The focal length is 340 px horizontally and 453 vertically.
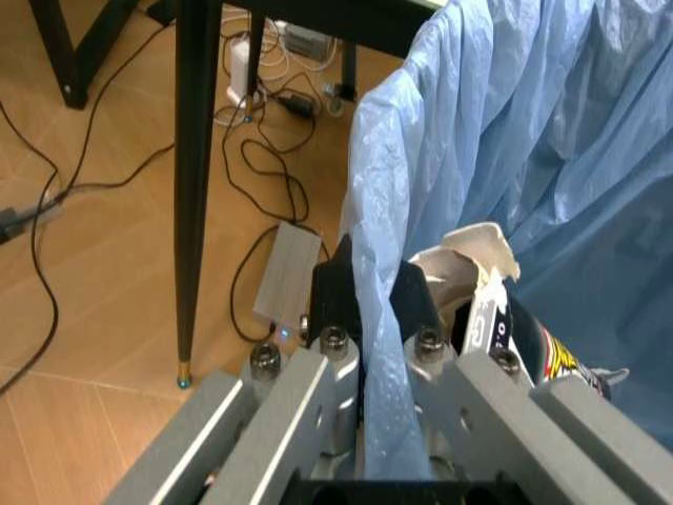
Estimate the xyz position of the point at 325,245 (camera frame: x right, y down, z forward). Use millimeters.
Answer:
(-25, -22, 1059)

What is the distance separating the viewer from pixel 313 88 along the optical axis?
1.360 meters

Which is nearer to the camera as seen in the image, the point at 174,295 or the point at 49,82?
the point at 174,295

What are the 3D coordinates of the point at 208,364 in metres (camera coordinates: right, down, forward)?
(-0.302, 0.198, 0.821)

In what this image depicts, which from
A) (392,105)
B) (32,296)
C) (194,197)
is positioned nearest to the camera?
(392,105)

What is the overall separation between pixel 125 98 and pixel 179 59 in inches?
37.88

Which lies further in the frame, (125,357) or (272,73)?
(272,73)

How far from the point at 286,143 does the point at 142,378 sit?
2.387 ft

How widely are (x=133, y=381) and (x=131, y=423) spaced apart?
72 millimetres

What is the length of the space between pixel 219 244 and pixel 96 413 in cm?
41.8

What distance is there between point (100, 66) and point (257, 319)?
90.4cm

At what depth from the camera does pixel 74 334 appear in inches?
30.94

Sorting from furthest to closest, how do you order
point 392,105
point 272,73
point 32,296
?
point 272,73 > point 32,296 > point 392,105

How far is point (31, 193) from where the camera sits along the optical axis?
0.909 m

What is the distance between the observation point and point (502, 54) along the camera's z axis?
162 mm

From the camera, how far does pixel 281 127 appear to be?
4.096 feet

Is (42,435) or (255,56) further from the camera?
(255,56)

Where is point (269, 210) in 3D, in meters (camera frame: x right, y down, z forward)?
(-0.201, -0.104, 1.073)

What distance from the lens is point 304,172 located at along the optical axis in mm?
1180

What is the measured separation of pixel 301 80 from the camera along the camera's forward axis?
1.365 meters

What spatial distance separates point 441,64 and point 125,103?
126.9 cm

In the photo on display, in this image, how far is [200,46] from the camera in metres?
0.356

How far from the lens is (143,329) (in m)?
0.826
